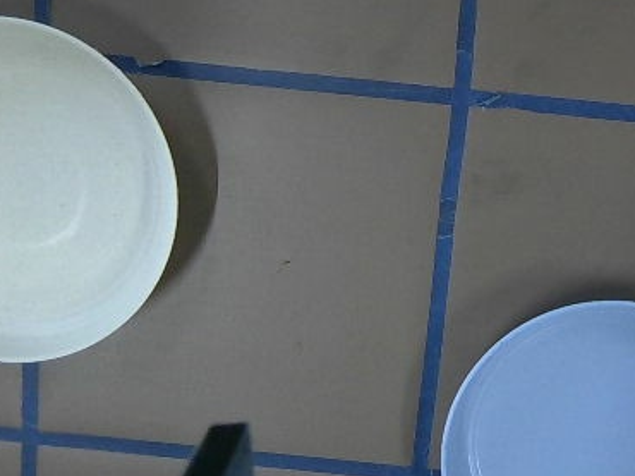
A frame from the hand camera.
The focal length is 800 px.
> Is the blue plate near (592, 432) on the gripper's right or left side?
right
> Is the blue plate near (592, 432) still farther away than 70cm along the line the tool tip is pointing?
no
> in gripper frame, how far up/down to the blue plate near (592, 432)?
15.4cm down
